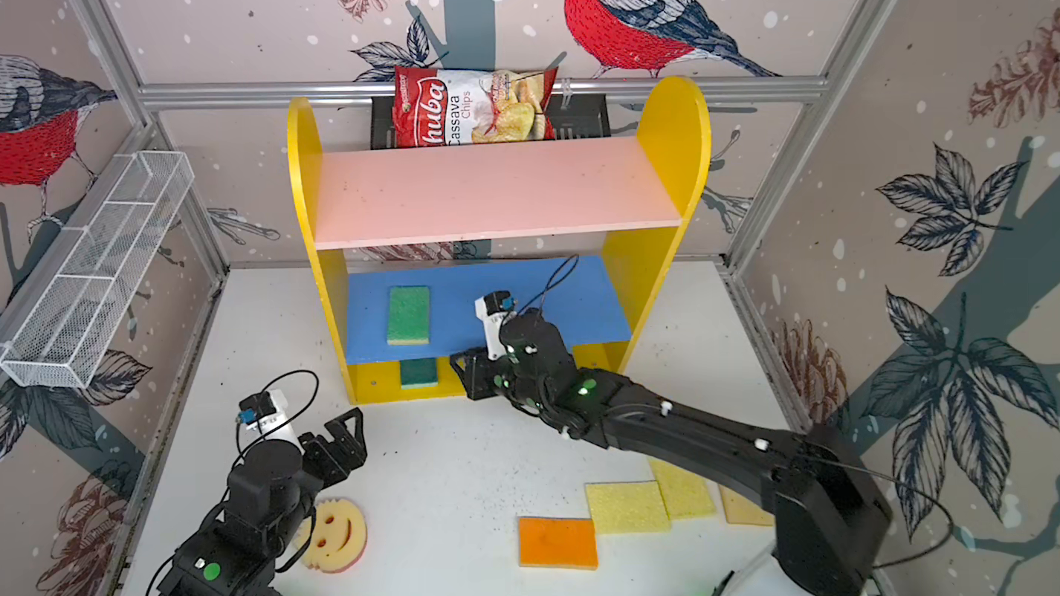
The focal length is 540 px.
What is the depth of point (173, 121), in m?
0.990
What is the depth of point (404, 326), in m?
0.916
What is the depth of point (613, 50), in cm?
92.2
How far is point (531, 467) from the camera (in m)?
0.922
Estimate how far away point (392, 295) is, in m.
0.960
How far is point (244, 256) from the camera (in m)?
1.255
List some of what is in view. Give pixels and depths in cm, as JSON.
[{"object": "black wire basket", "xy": [576, 114], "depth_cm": 95.0}, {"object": "red cassava chips bag", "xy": [434, 108], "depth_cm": 88.3}]
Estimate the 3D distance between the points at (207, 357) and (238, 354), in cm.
6.2
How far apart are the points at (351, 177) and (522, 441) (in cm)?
53.4
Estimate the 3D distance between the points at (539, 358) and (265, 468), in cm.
31.8
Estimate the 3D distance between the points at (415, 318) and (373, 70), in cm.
44.1
